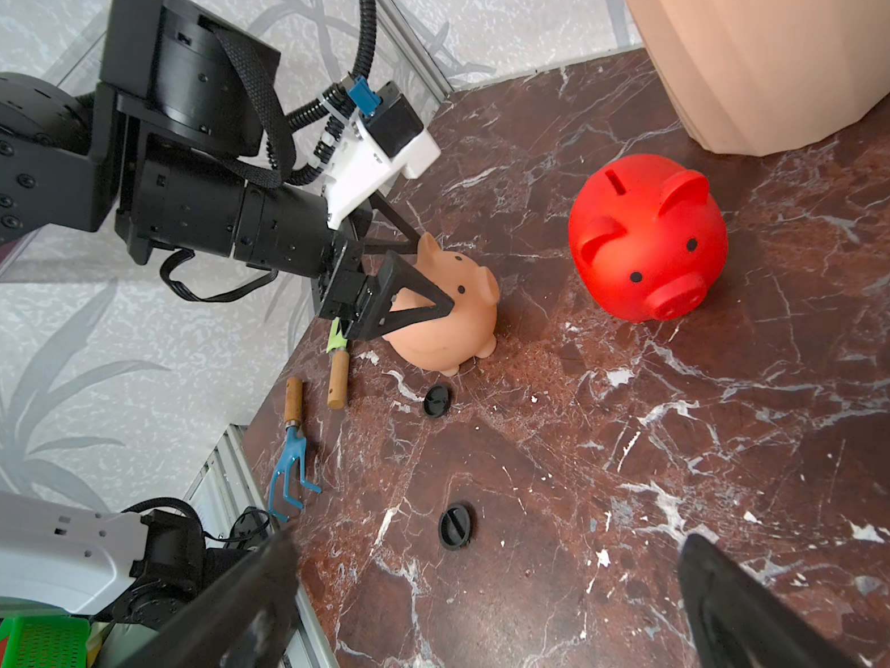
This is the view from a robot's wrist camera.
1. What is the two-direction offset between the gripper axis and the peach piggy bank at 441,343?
left by 1.6 in; down by 3.1 in
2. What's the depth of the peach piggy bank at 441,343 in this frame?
about 13.8 in
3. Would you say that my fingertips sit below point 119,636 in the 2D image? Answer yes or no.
no
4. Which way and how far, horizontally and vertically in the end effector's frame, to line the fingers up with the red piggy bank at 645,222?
right by 3.9 in; up by 1.5 in
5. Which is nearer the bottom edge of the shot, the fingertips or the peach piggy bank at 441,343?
the fingertips
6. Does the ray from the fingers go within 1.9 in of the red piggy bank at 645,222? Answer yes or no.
no
